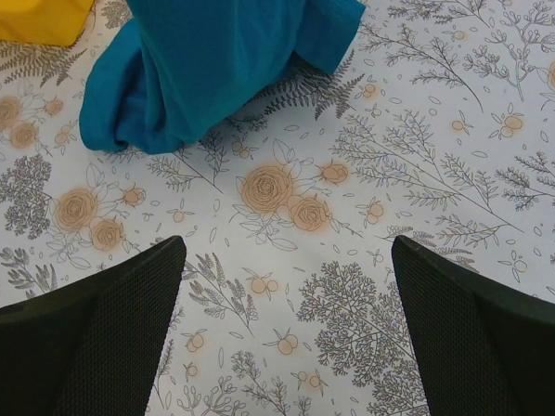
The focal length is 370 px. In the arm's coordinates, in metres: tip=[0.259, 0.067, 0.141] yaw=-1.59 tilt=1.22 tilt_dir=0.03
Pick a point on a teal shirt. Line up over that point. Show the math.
Teal shirt: pixel (211, 37)
Spot straight below the gripper: (312, 282)
Offset right in the picture ≈ -0.042 m
Offset up in the picture ≈ 0.113 m
Picture right, in the arm's axes = (cos(yaw), sin(yaw)) = (cos(-1.59), sin(-1.59)) = (-0.019, -1.000)
Picture up, in the arm's axes = (-sin(yaw), cos(yaw)) = (1.000, -0.019)
Move = offset right × picture right + offset up × picture up = -0.042 × (-0.019, -1.000) + 0.113 × (1.000, -0.019) = (0.114, 0.040) m
New position = tip + move = (0.259, 0.067) + (0.114, 0.040) = (0.373, 0.107) m
Distance to move = √(0.114² + 0.040²) = 0.121 m
Lined up already (within 0.02 m)? 0.121 ≥ 0.02, so no
